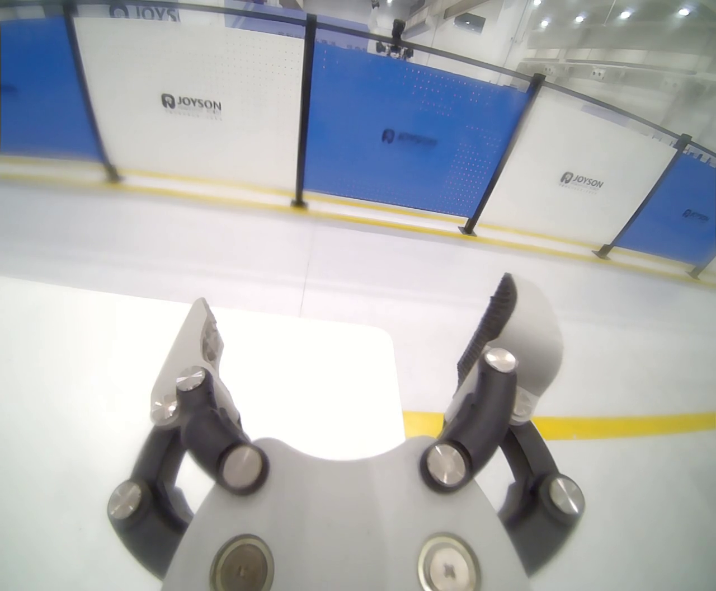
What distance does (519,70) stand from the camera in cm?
165.9

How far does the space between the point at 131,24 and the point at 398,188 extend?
6.342 feet

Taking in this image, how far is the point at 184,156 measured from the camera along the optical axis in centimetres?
188.6

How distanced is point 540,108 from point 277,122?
174.5 cm

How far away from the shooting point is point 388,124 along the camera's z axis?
1.782 meters

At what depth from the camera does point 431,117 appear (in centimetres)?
176.1

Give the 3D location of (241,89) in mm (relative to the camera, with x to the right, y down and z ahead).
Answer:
(-728, -1210, 1629)

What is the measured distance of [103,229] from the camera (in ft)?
4.965

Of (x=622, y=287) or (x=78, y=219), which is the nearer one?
(x=78, y=219)

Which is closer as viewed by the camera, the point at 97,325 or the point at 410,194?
the point at 97,325

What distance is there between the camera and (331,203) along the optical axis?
6.968 ft

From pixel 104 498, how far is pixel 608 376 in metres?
1.933

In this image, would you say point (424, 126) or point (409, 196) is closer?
point (424, 126)

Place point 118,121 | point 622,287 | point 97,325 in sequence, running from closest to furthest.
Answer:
point 97,325
point 118,121
point 622,287

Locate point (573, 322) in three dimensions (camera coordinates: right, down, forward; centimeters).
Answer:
(131.2, 24.3, 159.9)

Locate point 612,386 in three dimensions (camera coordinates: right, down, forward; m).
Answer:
(1.293, 0.529, 1.299)

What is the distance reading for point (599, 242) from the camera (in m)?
2.414

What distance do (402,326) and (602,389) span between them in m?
1.044

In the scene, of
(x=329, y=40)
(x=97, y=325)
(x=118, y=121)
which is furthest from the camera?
(x=118, y=121)

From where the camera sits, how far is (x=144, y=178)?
1963 millimetres

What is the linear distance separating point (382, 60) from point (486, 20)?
0.682m

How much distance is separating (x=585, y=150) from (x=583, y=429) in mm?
1915

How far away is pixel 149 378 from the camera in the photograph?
0.355m
